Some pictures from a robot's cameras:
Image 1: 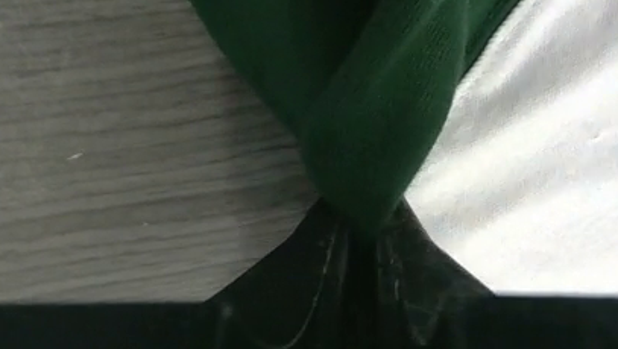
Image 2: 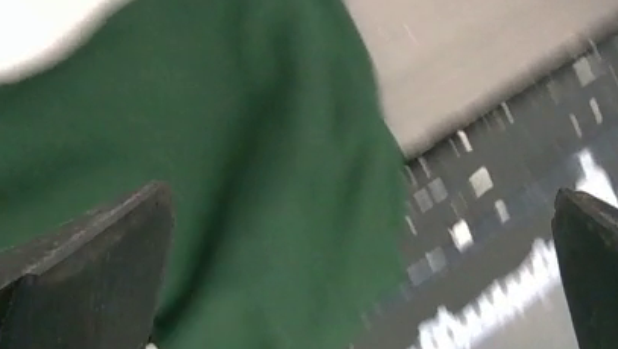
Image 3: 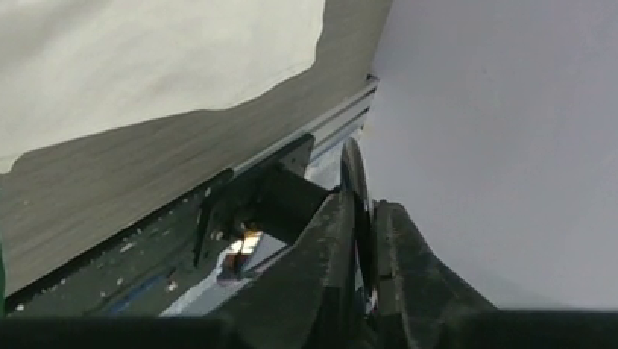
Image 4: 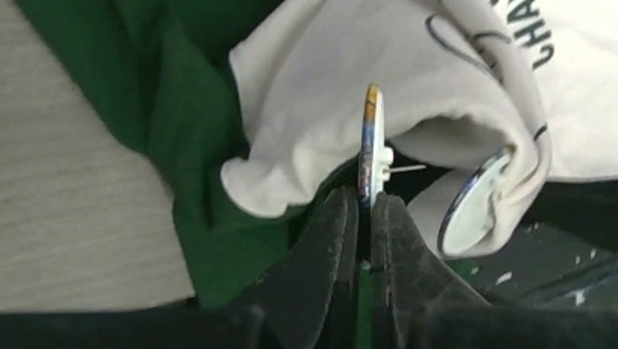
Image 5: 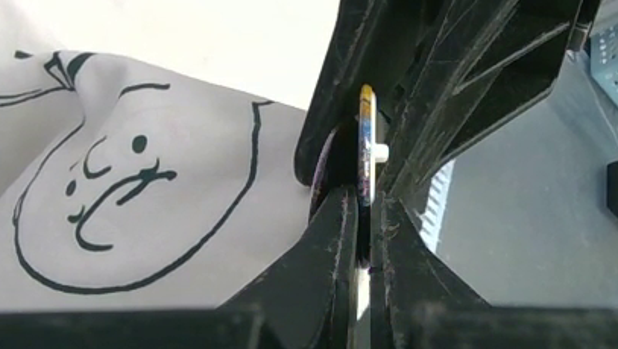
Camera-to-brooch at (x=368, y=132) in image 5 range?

about 14.5 centimetres

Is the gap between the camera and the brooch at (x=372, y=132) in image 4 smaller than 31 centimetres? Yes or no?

yes

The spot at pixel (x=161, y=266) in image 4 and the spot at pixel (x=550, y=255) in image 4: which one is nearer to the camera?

the spot at pixel (x=161, y=266) in image 4

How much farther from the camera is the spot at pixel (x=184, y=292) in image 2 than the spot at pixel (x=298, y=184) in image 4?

5.7 centimetres

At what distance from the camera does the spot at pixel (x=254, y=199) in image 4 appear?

about 28.6 centimetres

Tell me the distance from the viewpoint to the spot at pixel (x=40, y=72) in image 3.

about 29.2 centimetres

